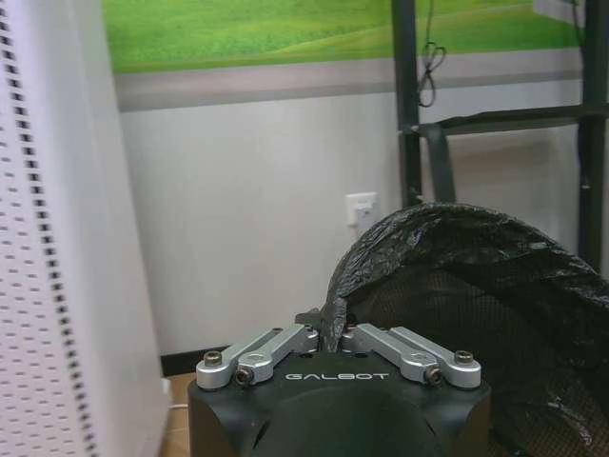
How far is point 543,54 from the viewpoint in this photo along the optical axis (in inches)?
40.41

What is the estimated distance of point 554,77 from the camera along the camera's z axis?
3.421ft

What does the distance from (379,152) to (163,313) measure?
71.5 centimetres

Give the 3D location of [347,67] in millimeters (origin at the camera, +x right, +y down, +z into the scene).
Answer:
(109, -429, 952)

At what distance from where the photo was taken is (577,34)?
962 mm

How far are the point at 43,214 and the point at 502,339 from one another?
473mm

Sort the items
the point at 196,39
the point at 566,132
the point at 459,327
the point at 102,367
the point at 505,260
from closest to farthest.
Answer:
the point at 505,260
the point at 459,327
the point at 102,367
the point at 196,39
the point at 566,132

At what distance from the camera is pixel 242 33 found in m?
0.902

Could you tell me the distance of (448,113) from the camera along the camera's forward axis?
1.014m

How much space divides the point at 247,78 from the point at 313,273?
1.738 ft

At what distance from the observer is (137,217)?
3.069 feet

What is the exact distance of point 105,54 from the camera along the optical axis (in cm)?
62.0

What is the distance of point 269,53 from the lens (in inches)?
36.18

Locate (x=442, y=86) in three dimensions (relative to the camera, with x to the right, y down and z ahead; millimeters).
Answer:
(369, -399, 998)

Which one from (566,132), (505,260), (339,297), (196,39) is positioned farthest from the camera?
(566,132)

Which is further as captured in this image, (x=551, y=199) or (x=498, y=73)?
(x=551, y=199)

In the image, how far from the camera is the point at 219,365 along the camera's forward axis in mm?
143

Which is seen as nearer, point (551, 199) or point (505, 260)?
point (505, 260)

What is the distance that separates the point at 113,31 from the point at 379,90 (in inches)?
25.70

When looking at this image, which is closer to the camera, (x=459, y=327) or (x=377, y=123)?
(x=459, y=327)

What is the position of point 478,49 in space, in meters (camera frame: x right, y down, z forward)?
(0.464, -0.497, 0.996)

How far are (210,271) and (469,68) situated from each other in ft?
2.893

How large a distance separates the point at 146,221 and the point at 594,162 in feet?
3.836
